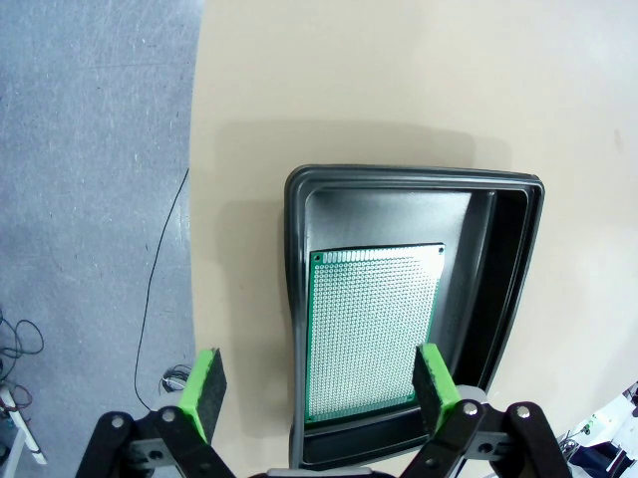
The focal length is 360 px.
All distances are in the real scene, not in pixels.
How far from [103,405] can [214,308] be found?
1389mm

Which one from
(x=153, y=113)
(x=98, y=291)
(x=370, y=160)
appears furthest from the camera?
(x=98, y=291)

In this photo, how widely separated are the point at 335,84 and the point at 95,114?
0.962m

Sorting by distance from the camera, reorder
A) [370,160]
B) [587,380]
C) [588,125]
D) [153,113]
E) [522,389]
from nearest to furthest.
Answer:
[370,160], [588,125], [522,389], [587,380], [153,113]

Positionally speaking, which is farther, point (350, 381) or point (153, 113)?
point (153, 113)

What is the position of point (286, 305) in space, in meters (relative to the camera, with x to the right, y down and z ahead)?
(-0.017, 0.032, 0.185)

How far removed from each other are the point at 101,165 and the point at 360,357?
0.971 meters

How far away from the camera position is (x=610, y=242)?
0.871 feet

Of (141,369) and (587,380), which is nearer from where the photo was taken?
(587,380)

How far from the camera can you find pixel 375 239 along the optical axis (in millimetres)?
184

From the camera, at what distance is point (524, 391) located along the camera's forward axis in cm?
29.5

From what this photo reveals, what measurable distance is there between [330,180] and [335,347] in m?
0.106

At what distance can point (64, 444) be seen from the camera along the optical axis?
1144mm

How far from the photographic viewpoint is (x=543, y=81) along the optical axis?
18.5 centimetres

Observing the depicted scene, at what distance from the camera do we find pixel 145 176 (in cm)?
92.7

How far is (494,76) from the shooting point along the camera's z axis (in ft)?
0.571

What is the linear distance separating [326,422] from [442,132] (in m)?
0.193

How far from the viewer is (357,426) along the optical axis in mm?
224

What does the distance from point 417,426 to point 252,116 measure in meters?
0.224

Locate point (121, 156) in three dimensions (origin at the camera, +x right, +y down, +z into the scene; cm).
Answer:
(-55.6, -24.6, 88.6)

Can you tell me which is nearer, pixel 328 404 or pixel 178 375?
pixel 328 404

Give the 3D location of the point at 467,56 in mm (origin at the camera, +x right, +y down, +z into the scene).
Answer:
(80, -102, 165)

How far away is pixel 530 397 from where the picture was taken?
1.002ft
